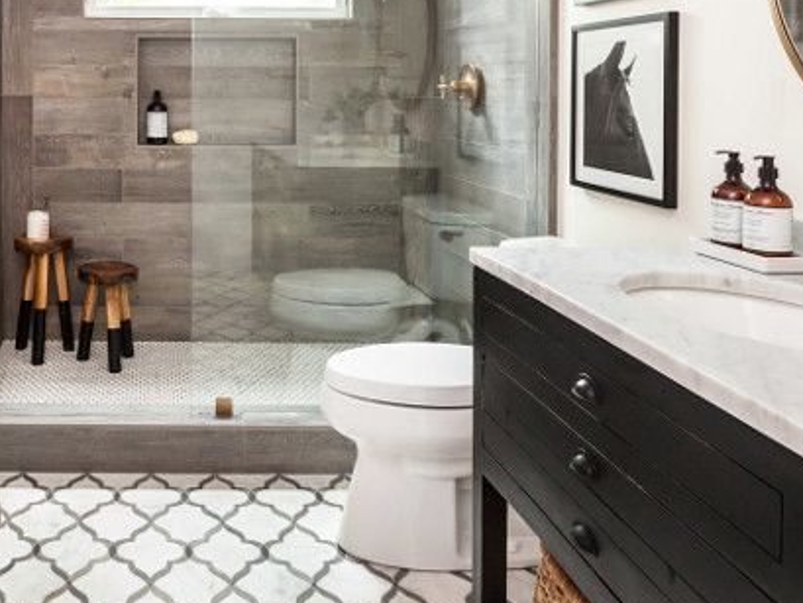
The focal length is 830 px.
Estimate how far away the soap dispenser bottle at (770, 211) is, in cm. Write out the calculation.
Endpoints: (769, 155), (766, 256)
Actual size ~ 18.2 cm
Size in the image = sqrt((769 - 766)**2 + (256 - 155)**2) = 101 px
Distance = focal length * actual size / size in the image = 830 * 18.2 / 101 = 149.6 cm
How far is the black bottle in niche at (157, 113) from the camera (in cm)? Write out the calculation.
Endpoints: (157, 89), (157, 144)
Actual size ~ 24.5 cm
Size in the image = 144 - 89 = 55 px
Distance = focal length * actual size / size in the image = 830 * 24.5 / 55 = 369.7 cm
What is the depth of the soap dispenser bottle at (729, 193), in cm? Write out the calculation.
Endpoints: (736, 151), (722, 244)
Actual size ~ 18.4 cm
Size in the image = sqrt((736 - 722)**2 + (244 - 151)**2) = 94 px
Distance = focal length * actual size / size in the image = 830 * 18.4 / 94 = 162.5 cm
